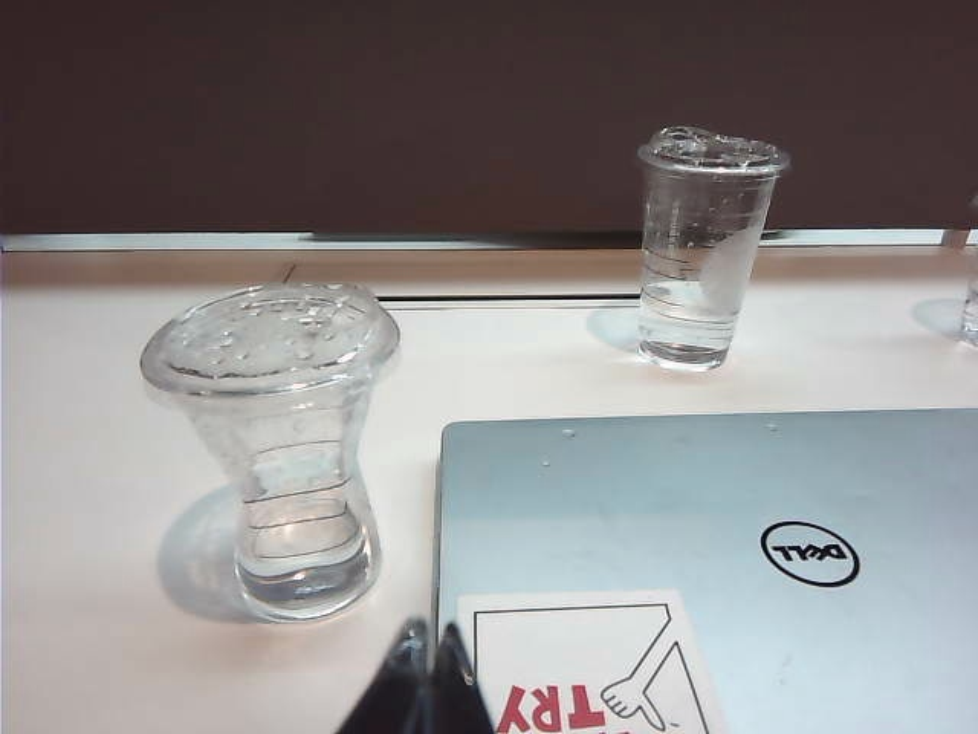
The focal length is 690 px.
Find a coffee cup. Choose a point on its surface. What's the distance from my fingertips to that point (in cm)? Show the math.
Where the fingertips would meet: at (434, 647), depth ≈ 9.5 cm
Coffee cup: at (283, 444), depth ≈ 24.5 cm
Forward = object depth - fingertip depth = 24.5 - 9.5 = 15.0 cm
Right of the fingertips ≈ -6.8 cm
Down from the fingertips ≈ -1.1 cm
Straight-line distance = √(forward² + right² + down²) = √(15.0² + (-6.8)² + (-1.1)²) = 16.5 cm
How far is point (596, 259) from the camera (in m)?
0.704
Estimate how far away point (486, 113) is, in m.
0.650
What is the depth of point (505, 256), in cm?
71.1
